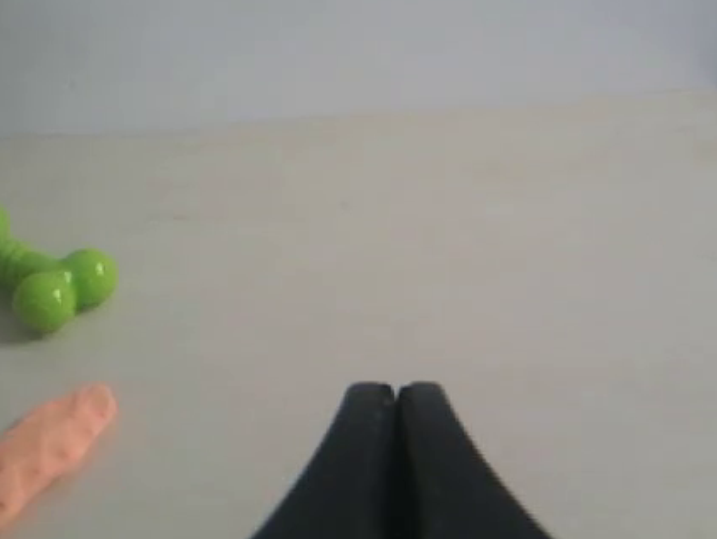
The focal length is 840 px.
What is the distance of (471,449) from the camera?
9.6cm

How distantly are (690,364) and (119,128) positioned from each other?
472mm

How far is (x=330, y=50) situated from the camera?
66.1 cm

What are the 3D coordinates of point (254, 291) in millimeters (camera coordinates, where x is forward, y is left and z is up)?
(497, 61, -13)

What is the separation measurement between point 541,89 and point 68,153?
1.269 feet

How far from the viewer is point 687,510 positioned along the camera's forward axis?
1.164 ft

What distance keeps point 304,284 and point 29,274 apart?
153 mm

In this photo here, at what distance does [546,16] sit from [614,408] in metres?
0.378

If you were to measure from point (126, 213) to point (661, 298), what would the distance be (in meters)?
0.349

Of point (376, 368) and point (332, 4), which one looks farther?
point (332, 4)

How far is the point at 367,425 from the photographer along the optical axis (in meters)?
0.102

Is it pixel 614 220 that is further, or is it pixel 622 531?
pixel 614 220

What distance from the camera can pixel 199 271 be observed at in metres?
0.515

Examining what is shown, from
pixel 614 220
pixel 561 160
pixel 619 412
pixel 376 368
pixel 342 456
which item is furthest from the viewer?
pixel 561 160

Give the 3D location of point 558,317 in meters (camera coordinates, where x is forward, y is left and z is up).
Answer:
(0.464, -0.111, -0.026)

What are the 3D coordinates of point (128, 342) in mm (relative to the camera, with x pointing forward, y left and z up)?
(463, 124, -39)

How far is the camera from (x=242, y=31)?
0.645 m

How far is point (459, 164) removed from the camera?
0.618 metres

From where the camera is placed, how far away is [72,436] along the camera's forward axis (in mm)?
393

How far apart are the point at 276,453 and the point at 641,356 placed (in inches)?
7.58

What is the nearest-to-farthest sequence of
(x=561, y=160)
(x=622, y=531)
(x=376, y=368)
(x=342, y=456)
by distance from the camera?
1. (x=342, y=456)
2. (x=622, y=531)
3. (x=376, y=368)
4. (x=561, y=160)

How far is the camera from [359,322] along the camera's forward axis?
46.9cm

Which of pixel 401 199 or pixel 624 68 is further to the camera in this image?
pixel 624 68
